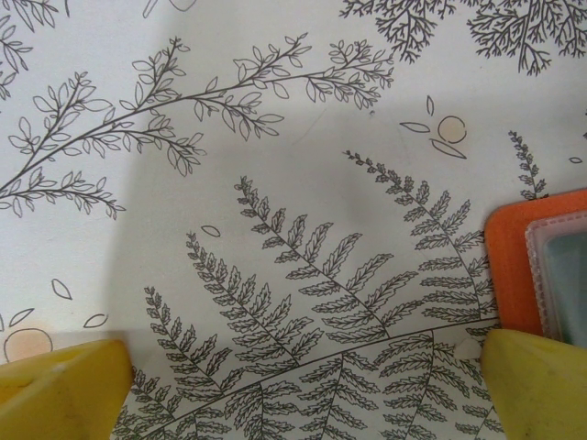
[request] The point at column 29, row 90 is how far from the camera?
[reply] 3.6 in
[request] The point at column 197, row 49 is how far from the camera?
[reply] 3.6 in
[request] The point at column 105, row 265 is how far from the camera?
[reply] 3.7 in
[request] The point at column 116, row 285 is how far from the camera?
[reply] 3.7 in
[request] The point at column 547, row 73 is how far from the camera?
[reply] 3.6 in
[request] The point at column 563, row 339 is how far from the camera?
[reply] 3.5 in
